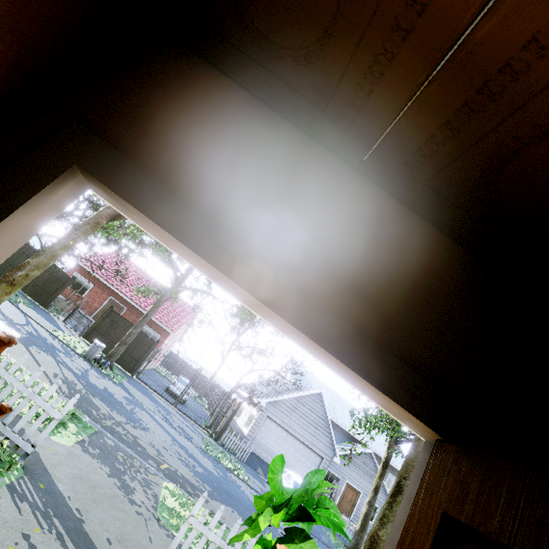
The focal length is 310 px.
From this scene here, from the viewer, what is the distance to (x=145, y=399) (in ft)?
53.9

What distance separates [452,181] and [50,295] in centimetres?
2377

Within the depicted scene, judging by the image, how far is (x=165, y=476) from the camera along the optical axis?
9262 millimetres

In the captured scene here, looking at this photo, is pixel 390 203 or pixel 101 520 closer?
pixel 390 203

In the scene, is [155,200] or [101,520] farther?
[101,520]

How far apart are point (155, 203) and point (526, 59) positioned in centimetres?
104

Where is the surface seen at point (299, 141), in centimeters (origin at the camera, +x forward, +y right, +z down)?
(121, 10, -53)

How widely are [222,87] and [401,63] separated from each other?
26.6 inches

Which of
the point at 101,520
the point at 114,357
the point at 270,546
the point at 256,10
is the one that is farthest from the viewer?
the point at 114,357

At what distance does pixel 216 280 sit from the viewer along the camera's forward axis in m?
1.08

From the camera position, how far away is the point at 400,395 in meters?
1.00

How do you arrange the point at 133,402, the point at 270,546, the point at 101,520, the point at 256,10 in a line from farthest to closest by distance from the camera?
1. the point at 133,402
2. the point at 101,520
3. the point at 270,546
4. the point at 256,10

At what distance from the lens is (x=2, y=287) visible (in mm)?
8146

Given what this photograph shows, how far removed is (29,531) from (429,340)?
17.7 ft

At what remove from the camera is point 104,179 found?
3.16ft

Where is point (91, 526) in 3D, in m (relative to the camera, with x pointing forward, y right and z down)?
(4.82, -2.83, 3.85)

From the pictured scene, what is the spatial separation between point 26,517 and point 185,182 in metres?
5.41

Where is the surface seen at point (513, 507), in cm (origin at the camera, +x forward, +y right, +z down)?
(66, 48, 46)

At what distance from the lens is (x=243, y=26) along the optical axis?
1.02 m

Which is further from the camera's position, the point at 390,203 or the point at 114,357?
the point at 114,357

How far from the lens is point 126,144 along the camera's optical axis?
103 centimetres

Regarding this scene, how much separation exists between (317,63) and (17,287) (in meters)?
10.5

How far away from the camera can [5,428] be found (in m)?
5.01
